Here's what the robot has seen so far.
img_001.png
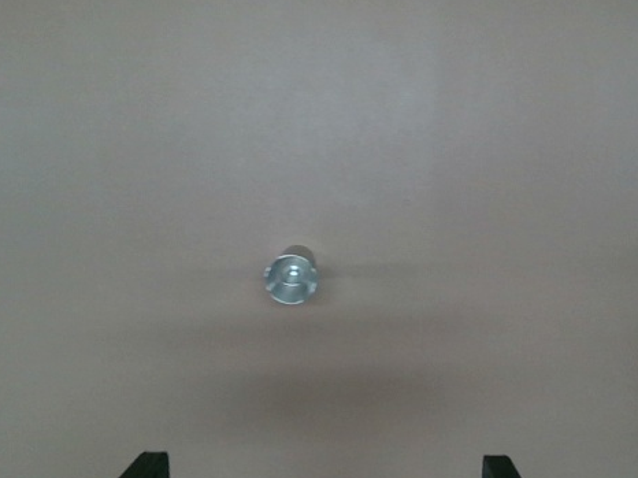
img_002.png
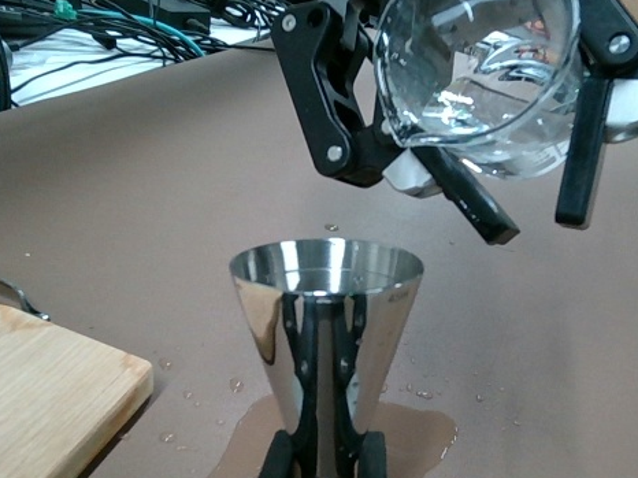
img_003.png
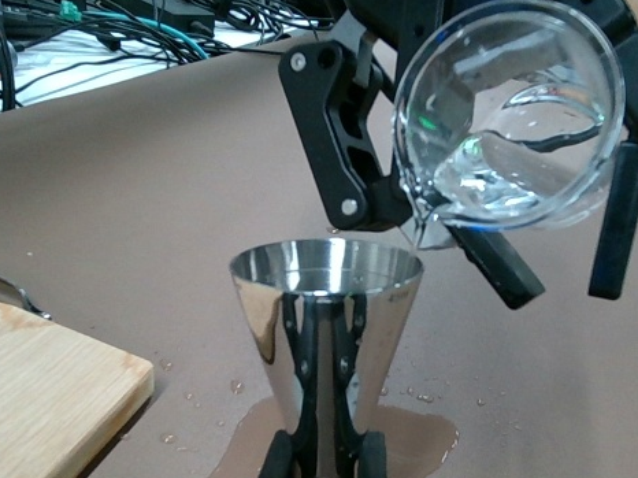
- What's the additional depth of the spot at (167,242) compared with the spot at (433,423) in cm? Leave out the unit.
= 9.8
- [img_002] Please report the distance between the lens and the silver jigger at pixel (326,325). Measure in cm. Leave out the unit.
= 10.9
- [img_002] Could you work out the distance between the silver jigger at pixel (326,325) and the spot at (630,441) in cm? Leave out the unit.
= 25.3
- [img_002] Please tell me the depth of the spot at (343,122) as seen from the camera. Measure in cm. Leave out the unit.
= 20.4
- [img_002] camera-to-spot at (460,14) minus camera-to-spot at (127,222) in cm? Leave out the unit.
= -21.2
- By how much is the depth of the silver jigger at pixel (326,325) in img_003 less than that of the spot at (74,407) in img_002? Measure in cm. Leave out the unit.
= 11.2
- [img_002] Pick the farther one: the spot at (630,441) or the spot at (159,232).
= spot at (159,232)
